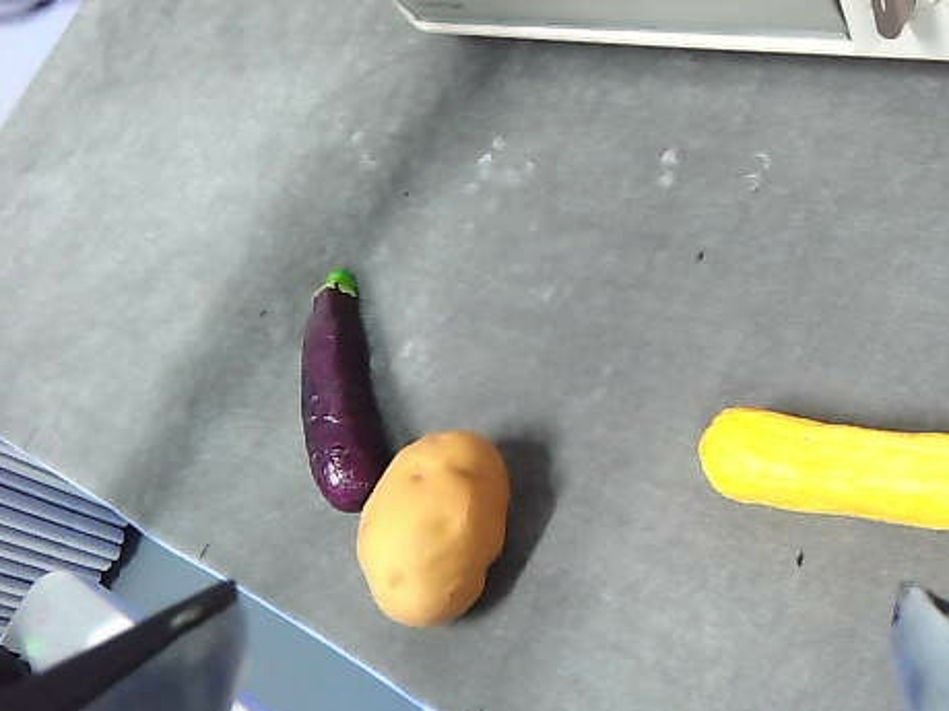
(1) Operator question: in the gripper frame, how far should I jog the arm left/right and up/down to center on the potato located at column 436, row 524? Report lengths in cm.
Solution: 6.0 centimeters to the left, 11.7 centimeters down
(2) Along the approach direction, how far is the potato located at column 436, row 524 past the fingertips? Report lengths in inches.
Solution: ~9.9 inches
